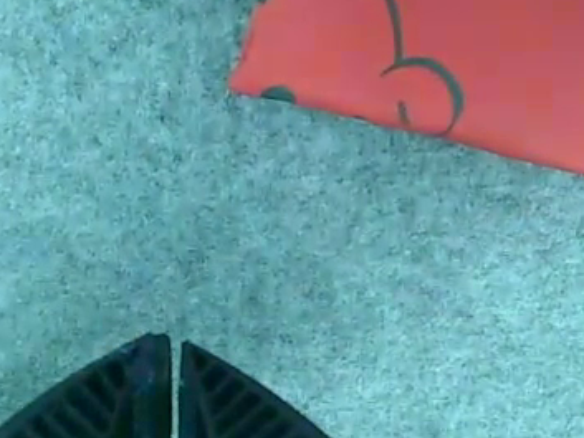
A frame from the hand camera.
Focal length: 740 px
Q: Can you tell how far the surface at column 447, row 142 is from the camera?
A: 22.4 centimetres.
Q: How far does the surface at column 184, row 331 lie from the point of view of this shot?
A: 23.7 centimetres.
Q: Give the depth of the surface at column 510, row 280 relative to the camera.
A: 24.2 centimetres.
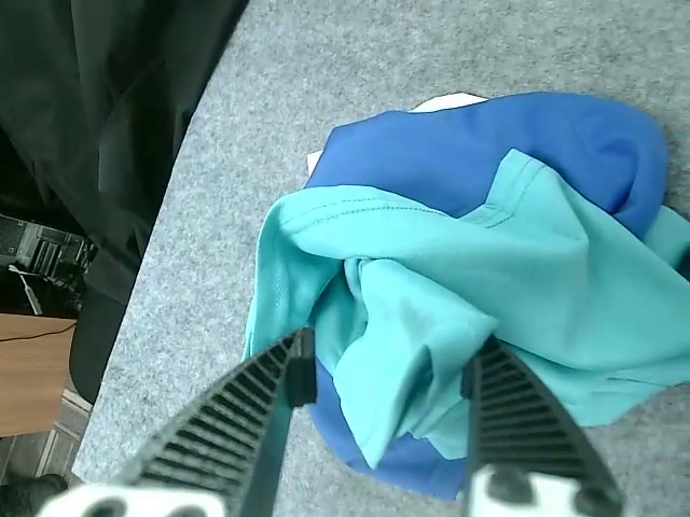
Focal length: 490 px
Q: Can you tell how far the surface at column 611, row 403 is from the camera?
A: 25.5 centimetres.
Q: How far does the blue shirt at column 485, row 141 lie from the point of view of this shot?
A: 27.2 centimetres.
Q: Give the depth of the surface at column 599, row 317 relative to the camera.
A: 22.6 centimetres.
